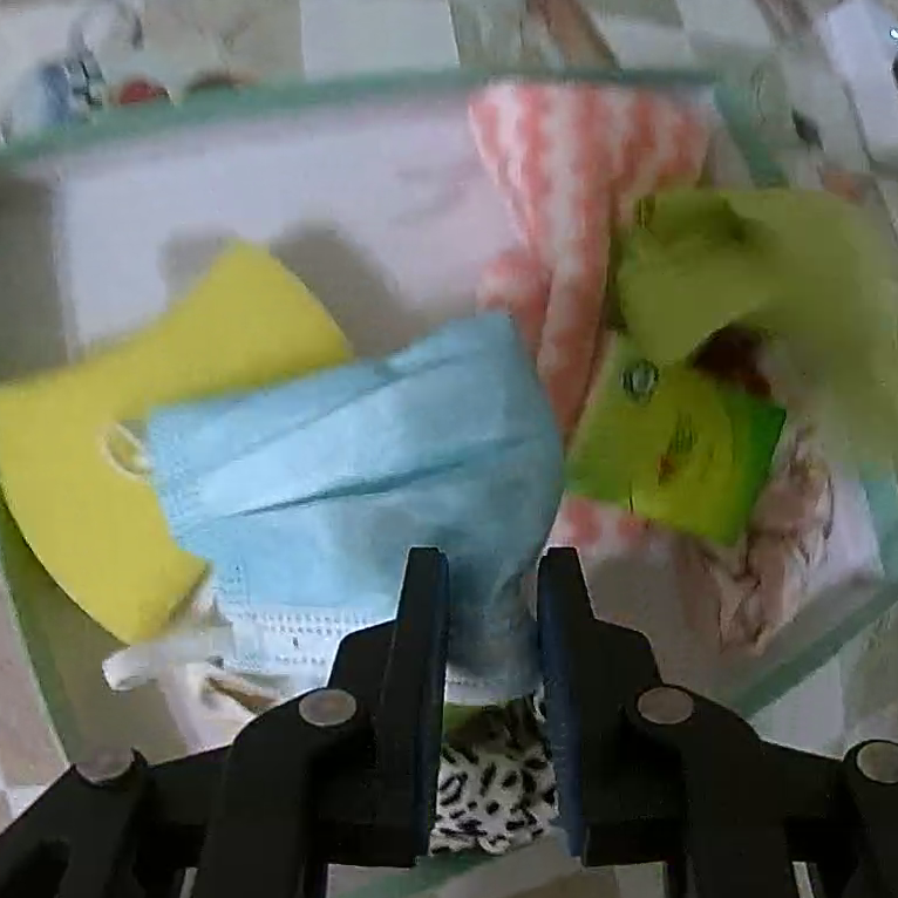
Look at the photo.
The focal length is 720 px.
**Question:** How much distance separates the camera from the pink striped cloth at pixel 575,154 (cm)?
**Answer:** 21 cm.

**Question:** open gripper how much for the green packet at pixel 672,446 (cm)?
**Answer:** 5 cm.

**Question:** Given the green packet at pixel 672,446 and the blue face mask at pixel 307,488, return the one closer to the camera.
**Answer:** The blue face mask.

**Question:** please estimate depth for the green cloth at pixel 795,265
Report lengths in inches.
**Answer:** 8 in.

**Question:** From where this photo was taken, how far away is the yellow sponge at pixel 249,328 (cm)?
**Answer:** 18 cm.

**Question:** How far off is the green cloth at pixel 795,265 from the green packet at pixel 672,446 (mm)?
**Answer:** 67 mm.

